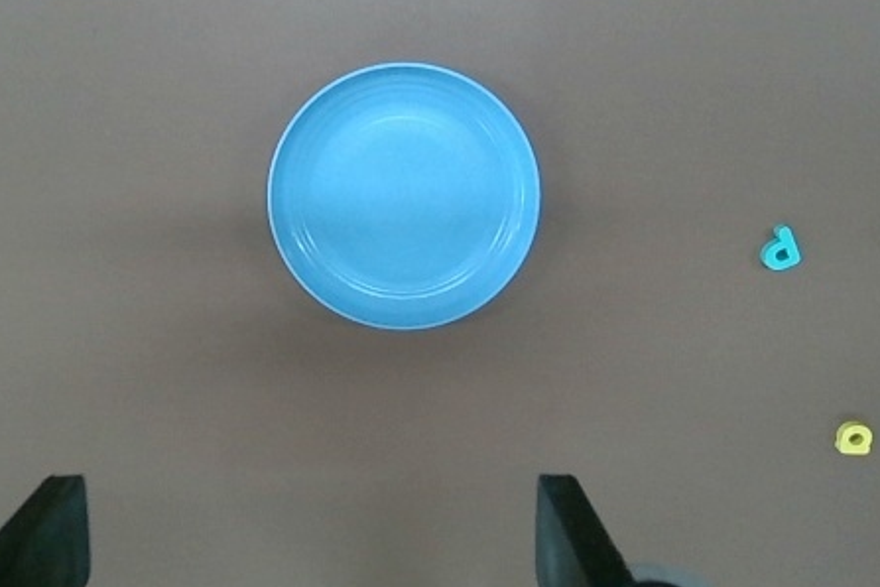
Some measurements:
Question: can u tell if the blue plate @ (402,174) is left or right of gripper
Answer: Right.

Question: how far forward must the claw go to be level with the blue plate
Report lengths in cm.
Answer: 40.6 cm.

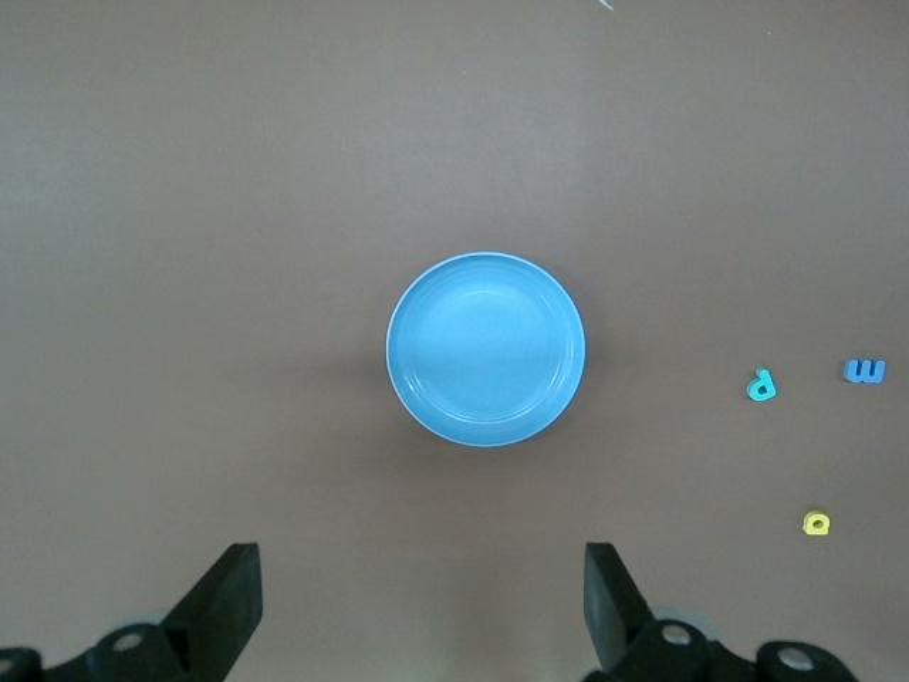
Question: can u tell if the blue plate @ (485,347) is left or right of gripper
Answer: Right.

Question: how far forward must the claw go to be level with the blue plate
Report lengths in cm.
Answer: 39.9 cm.

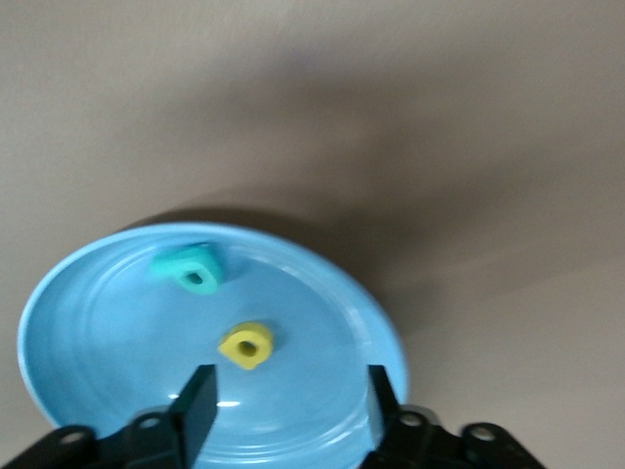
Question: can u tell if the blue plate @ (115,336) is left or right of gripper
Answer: Left.

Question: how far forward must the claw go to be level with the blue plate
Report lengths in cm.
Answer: 3.7 cm.

